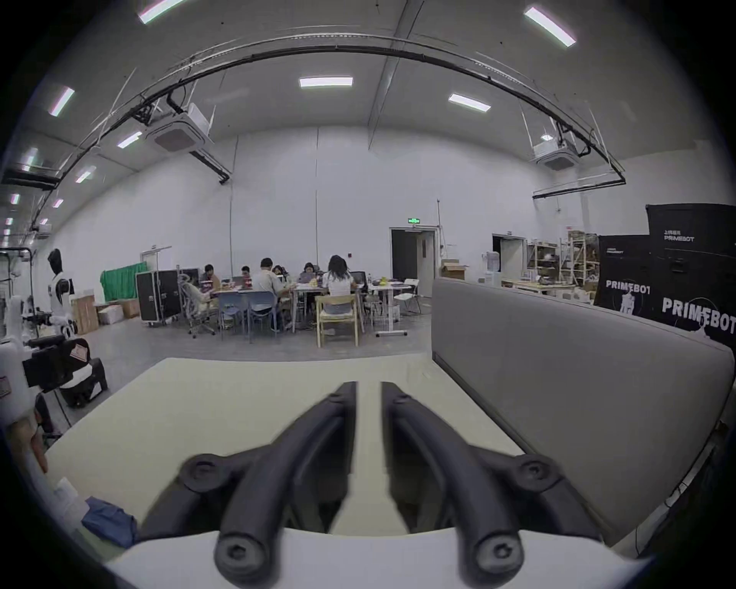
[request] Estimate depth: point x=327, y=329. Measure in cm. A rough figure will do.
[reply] around 360 cm
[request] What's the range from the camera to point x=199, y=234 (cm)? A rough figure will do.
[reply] around 513 cm
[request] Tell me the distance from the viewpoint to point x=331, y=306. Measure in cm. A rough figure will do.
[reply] around 292 cm
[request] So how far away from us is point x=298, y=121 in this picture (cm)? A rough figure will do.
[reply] around 488 cm
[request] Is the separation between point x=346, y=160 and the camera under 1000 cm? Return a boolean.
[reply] true
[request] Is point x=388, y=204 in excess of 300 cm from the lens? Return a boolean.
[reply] true
